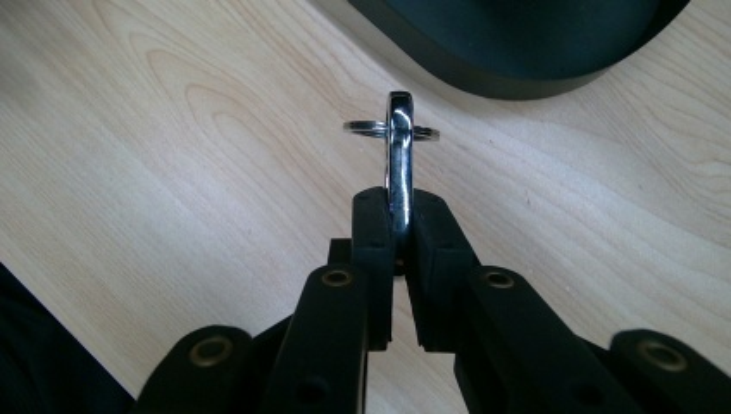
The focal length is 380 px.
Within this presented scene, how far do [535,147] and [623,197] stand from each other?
0.050m

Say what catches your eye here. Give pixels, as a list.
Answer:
- silver metal clasp (397, 156)
- thin key ring (366, 126)

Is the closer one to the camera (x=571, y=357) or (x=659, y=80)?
(x=571, y=357)

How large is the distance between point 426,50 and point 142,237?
174mm

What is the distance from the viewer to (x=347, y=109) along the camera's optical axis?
0.195 m

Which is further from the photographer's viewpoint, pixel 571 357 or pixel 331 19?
pixel 331 19

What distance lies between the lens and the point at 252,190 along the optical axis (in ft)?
0.642

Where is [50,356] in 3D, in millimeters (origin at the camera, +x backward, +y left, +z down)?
(-201, 169, 80)

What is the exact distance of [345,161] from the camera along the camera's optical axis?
19.4cm

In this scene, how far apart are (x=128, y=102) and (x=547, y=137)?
222 mm

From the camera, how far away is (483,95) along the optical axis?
18.9 centimetres

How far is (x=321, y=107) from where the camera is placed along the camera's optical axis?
19.6cm

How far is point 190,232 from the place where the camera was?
19.6cm

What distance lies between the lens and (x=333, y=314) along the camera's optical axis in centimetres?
6.4

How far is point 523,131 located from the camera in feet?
0.623

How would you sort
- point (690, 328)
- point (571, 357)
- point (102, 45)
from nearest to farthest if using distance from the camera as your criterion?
1. point (571, 357)
2. point (690, 328)
3. point (102, 45)

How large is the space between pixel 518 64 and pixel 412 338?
149mm

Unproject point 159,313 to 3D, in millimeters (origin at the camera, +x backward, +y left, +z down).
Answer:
(-195, 107, 55)
